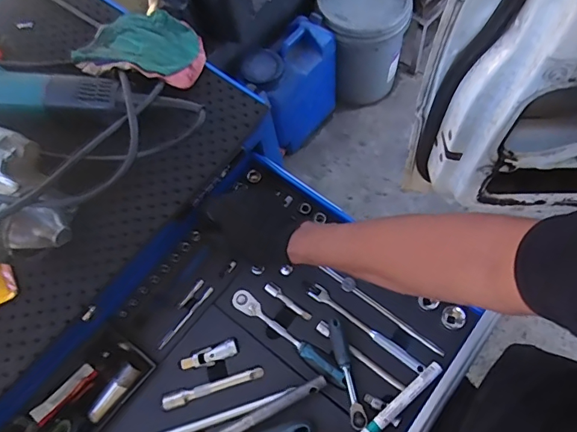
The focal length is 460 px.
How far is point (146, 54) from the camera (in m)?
0.604
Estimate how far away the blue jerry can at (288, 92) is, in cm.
149.2
